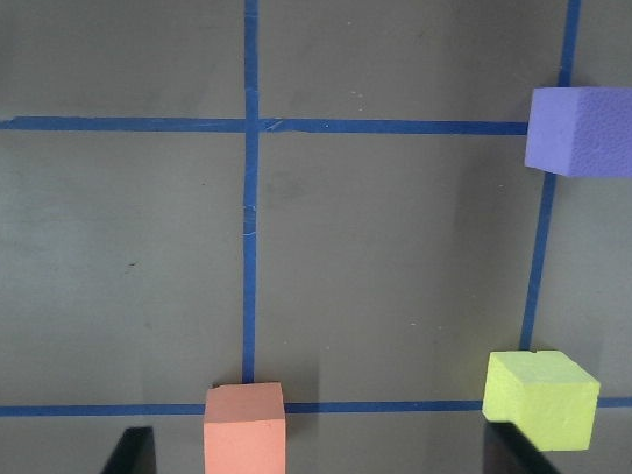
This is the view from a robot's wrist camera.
Sideways, where's the resting block near x=243, y=416 compared to the fingertips, in m? Tell me briefly.
Roughly 0.038 metres left for the resting block near x=243, y=416.
How much further along its pointing direction must the tool tip go to reach the level of the resting block near x=243, y=416, in m? Tell me briefly.
0.239 metres in the pointing direction.
